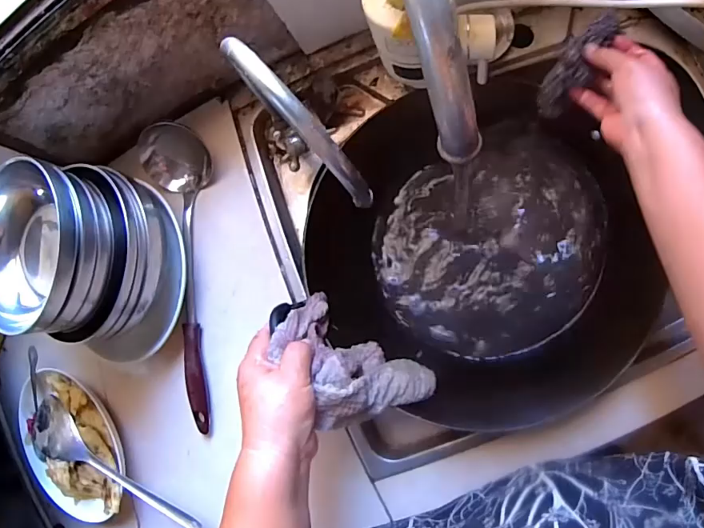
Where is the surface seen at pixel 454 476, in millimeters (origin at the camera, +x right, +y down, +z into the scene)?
(95, 215, 457)

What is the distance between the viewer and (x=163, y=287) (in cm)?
48.6

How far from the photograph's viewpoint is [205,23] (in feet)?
1.334

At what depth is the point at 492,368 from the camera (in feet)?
1.638

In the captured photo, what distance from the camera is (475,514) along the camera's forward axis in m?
0.305

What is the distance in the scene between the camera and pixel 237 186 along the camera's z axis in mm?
518

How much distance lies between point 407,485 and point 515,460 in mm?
115

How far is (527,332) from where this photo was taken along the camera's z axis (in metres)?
0.494

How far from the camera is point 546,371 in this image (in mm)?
478

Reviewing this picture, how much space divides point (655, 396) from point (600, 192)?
225 millimetres

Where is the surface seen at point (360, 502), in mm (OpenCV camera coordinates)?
(-1, 255, 486)

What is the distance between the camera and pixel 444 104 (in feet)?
0.629

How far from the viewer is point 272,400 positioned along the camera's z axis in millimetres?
345

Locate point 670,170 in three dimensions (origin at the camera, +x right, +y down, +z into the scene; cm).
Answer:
(21.8, -6.6, 28.5)
